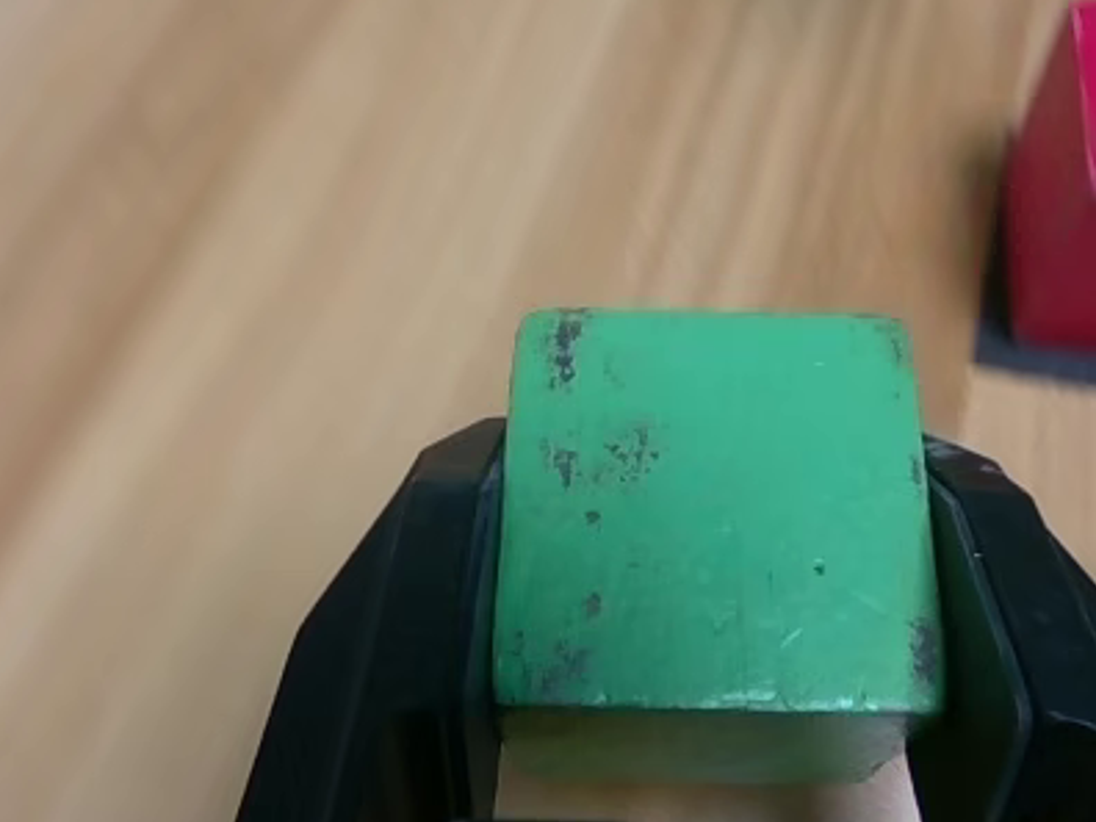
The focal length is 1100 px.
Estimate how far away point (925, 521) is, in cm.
9.9
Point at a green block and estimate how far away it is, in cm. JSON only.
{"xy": [720, 599], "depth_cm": 9.5}
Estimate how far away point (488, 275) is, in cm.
19.1
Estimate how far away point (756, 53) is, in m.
0.216
